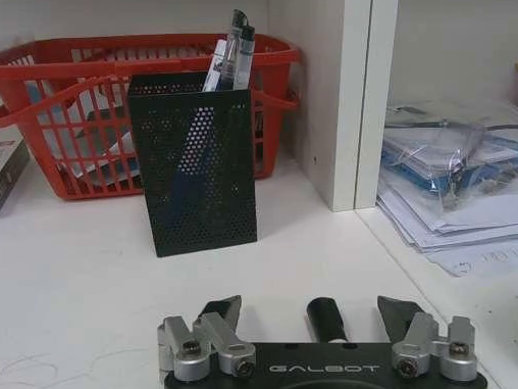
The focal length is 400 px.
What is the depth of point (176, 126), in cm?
23.4
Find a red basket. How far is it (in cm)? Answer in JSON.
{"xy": [61, 88], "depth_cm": 28.5}
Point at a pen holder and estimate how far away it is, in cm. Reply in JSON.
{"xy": [192, 136], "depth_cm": 24.0}
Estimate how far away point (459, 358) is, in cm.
12.0
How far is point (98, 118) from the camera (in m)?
0.302
